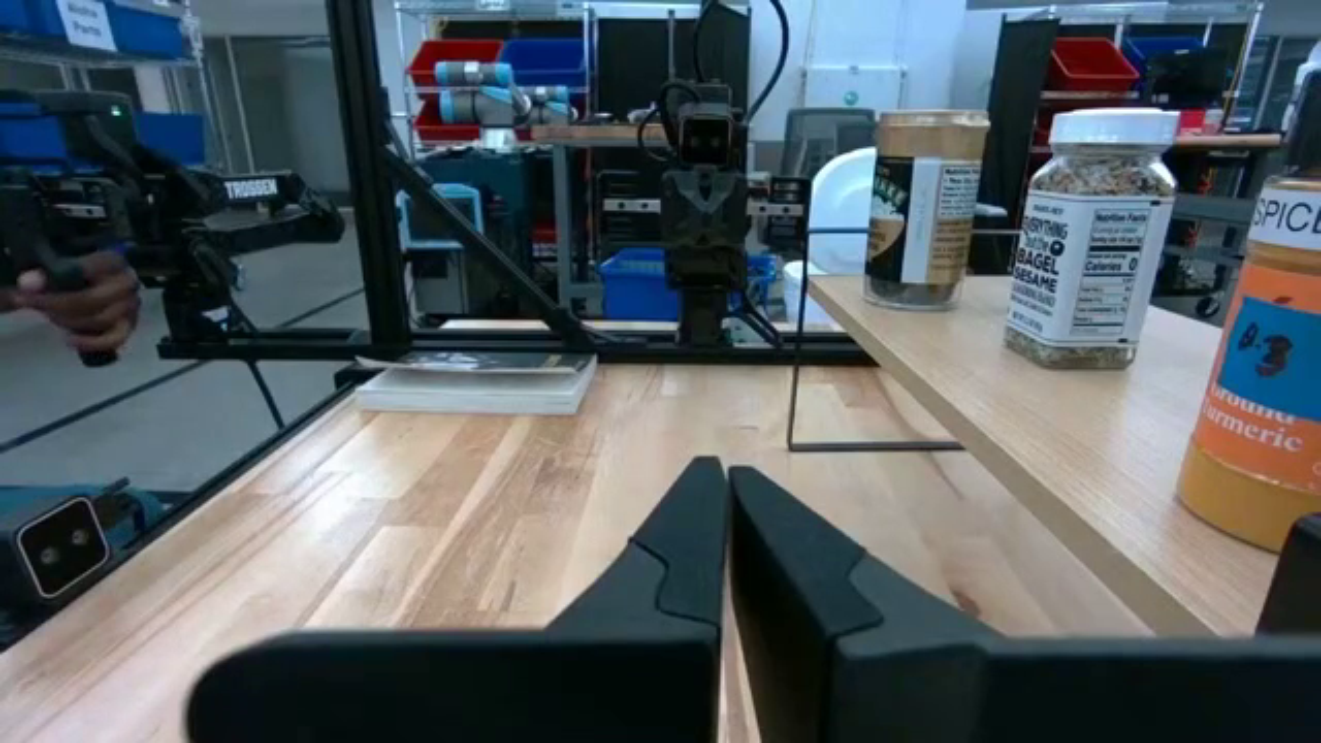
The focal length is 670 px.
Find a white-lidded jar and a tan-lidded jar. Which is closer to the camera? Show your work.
White-lidded jar: pixel (1099, 207), depth ≈ 26.9 cm
Tan-lidded jar: pixel (929, 141), depth ≈ 36.4 cm
Compare the depths: 26.9 < 36.4
Answer: white-lidded jar
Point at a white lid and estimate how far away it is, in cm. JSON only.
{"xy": [1144, 126], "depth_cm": 25.8}
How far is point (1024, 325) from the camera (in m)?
0.309
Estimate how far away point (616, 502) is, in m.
0.475
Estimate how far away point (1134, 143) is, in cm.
26.0
